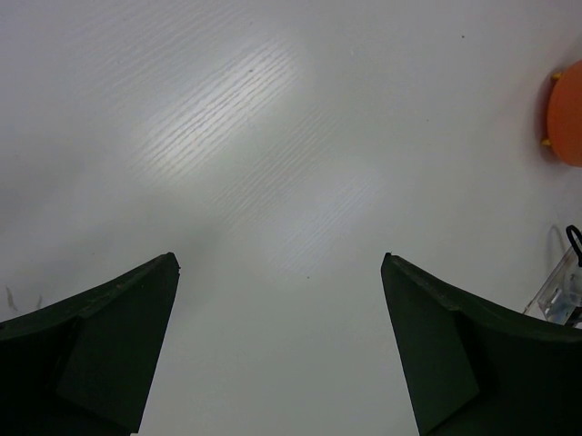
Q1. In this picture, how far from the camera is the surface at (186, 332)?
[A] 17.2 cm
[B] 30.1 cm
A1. B

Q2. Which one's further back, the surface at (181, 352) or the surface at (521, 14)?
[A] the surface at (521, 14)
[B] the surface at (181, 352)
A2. A

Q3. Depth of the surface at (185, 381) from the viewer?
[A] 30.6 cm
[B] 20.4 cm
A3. A

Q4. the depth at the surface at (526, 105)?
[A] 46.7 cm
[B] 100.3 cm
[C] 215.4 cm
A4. A

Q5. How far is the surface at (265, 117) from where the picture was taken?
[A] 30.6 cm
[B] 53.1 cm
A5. A

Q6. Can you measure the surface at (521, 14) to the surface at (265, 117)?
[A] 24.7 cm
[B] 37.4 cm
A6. B

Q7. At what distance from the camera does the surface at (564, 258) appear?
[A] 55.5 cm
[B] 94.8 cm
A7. A

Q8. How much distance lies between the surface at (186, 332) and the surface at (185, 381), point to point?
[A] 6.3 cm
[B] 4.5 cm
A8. B

